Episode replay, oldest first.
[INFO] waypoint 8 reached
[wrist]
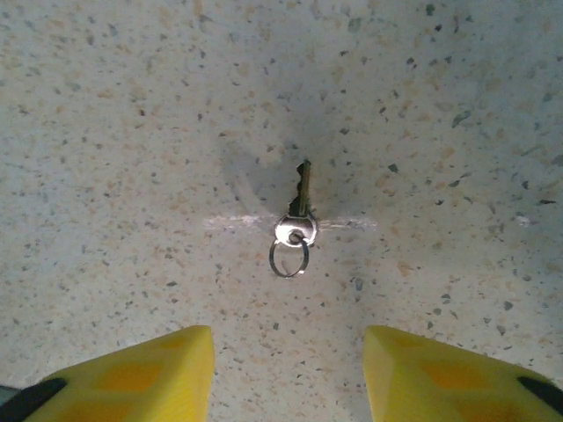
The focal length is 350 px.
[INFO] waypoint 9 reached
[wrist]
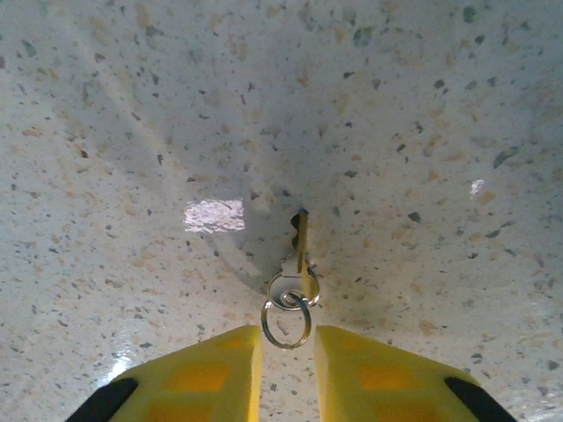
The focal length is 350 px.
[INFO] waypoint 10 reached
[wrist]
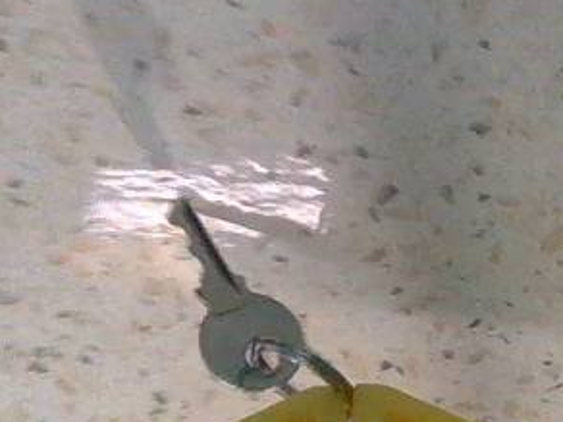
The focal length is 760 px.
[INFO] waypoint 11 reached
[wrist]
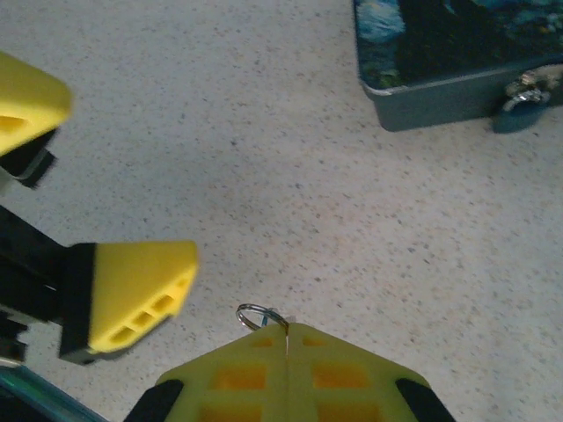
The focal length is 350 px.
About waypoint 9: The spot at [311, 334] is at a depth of 0.103 m.
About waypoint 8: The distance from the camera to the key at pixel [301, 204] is 0.112 m.
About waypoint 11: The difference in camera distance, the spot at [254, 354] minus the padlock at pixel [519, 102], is -0.119 m.
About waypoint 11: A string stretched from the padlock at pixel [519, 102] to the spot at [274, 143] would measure 0.168 m.
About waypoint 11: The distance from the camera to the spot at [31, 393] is 0.363 m.
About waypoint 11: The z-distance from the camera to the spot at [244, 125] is 0.298 m.
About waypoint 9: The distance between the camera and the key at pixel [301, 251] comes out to 0.086 m.
